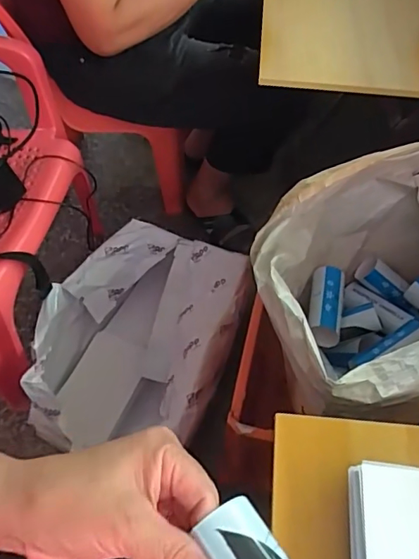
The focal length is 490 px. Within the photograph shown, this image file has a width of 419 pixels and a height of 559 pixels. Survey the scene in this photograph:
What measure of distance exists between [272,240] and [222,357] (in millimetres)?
304

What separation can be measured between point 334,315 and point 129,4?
604 millimetres

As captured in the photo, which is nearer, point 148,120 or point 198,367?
point 198,367

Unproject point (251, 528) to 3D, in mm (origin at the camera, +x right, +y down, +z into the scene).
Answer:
(24, 130, 279)

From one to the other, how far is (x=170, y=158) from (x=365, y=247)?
1.927 feet

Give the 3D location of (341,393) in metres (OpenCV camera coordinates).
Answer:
(0.129, 0.108, 0.478)

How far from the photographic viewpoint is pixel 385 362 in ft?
1.634

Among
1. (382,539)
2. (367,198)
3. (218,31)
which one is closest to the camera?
(382,539)

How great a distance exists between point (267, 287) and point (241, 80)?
1.650 feet

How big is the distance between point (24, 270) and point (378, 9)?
0.879 m

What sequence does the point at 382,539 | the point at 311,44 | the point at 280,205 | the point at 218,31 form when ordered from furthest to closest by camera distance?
1. the point at 218,31
2. the point at 311,44
3. the point at 280,205
4. the point at 382,539

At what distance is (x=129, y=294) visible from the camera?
102.7 centimetres

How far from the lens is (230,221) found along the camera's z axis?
123.7cm

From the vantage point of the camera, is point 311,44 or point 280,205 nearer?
point 280,205

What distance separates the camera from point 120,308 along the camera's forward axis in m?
1.025

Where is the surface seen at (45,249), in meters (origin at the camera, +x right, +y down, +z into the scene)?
(-0.390, -0.078, 1.221)

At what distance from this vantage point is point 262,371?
1058 millimetres

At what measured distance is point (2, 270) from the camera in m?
0.805

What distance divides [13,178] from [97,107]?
23.5 cm

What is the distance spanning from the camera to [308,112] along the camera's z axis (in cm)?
96.2

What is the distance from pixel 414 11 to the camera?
3.055 feet

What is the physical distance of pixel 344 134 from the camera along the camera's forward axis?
100.2 centimetres

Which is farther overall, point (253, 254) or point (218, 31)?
point (218, 31)
